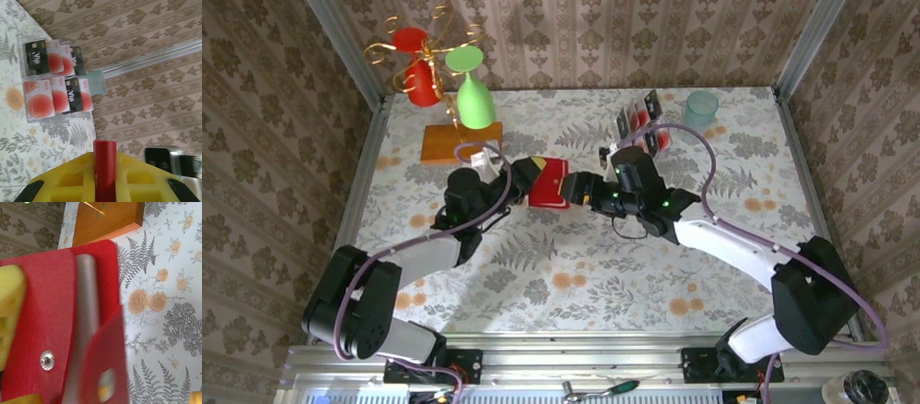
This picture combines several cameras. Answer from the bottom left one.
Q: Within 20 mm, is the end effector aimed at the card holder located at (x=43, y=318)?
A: no
